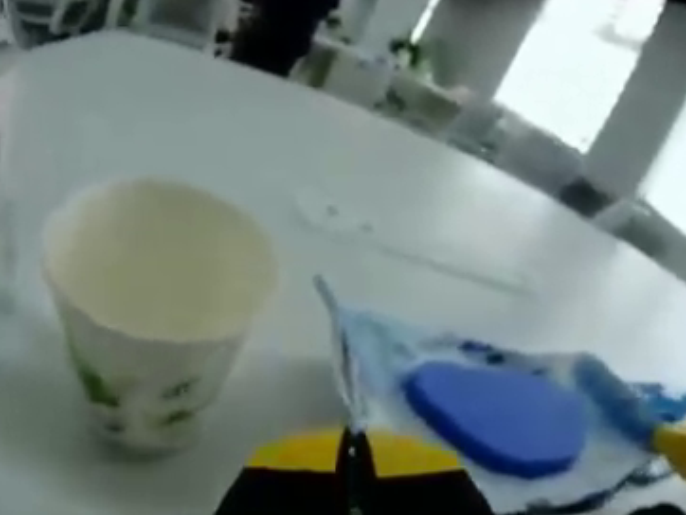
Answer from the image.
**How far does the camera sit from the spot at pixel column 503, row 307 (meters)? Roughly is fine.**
Somewhere near 0.3 m.

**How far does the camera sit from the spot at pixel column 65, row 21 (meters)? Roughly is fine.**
Somewhere near 1.8 m.

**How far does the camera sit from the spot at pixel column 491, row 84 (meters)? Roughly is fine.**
Somewhere near 4.1 m.

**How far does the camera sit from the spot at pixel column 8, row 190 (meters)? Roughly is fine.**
Somewhere near 0.2 m.

